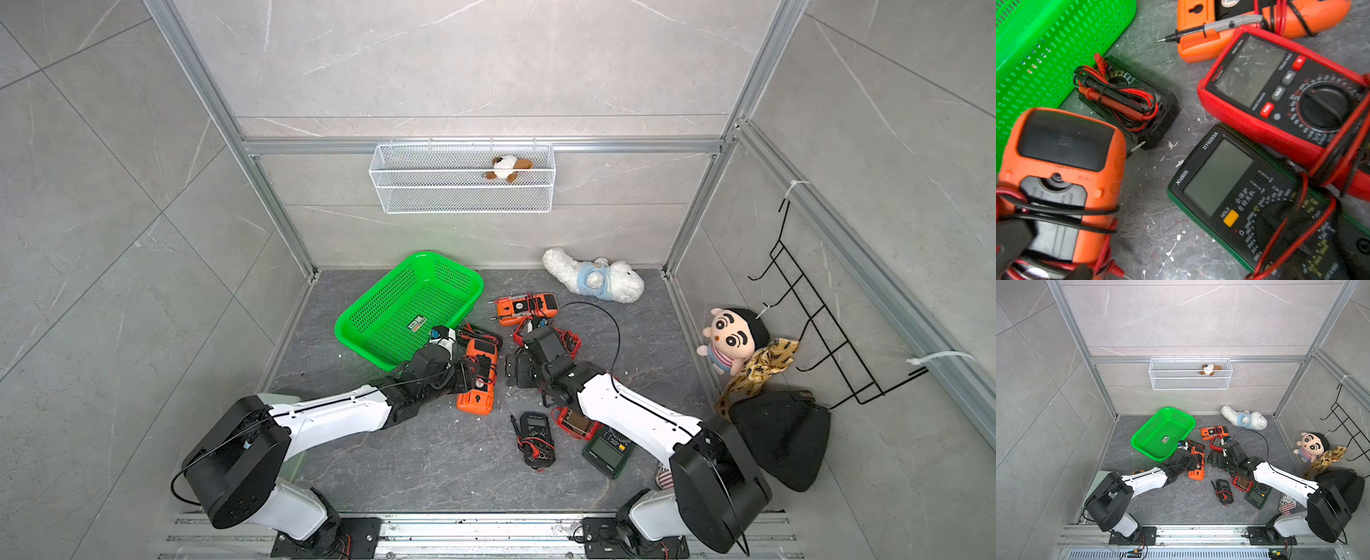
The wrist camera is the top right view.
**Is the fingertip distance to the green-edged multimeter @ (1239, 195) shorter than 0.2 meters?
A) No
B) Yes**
B

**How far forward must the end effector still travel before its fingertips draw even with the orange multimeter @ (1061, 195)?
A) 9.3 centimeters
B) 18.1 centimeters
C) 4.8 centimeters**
C

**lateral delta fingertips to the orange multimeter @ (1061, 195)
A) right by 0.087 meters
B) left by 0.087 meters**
B

